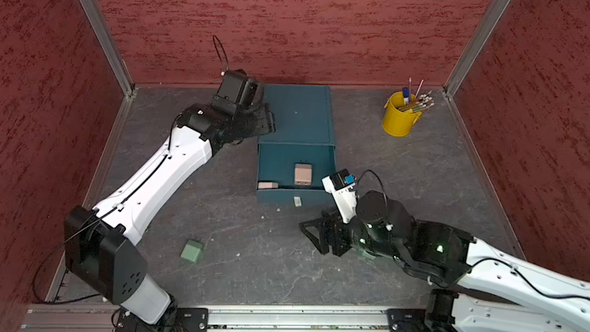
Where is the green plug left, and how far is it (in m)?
(192, 251), 0.842 m
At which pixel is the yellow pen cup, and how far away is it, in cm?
(397, 122), 105.9 cm
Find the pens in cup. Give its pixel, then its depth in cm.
(419, 101), 96.8 cm
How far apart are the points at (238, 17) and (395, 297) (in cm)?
87.2
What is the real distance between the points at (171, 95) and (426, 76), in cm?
92.8
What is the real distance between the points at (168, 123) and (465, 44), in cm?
103.2
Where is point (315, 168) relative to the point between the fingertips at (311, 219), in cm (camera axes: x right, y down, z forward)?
2.1, -8.9, 12.3
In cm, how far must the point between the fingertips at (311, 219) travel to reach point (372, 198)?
20.1
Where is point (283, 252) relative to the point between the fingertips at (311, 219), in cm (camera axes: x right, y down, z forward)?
-5.5, 12.9, 15.2
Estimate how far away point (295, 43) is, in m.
1.12
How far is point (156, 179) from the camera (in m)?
0.48
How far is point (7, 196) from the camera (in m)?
0.71
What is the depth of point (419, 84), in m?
1.04
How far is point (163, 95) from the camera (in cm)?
121.4
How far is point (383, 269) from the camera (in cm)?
84.1
